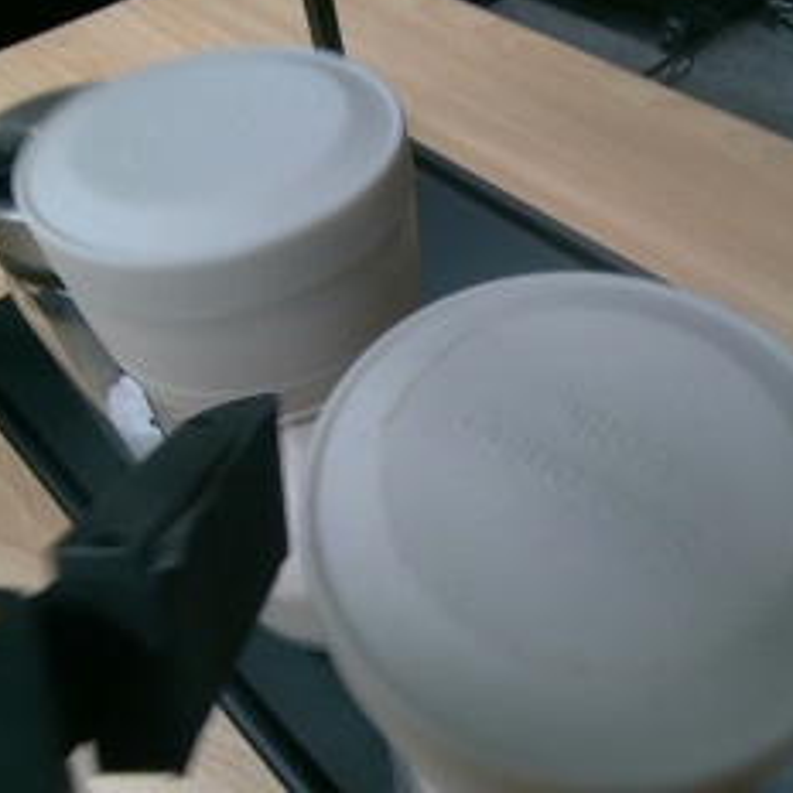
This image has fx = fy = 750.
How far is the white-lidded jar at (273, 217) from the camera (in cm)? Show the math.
Physical size ≈ 5.4 cm
Endpoints: (100, 333), (405, 130)
Size in pixels = √((405 − 100)² + (333 − 130)²) = 366 px
Distance = focal length × physical size / size in pixels = 750 × 5.4 / 366 = 11.1 cm
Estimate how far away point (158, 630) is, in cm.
6.3
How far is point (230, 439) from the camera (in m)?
0.081
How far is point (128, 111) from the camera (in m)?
0.114
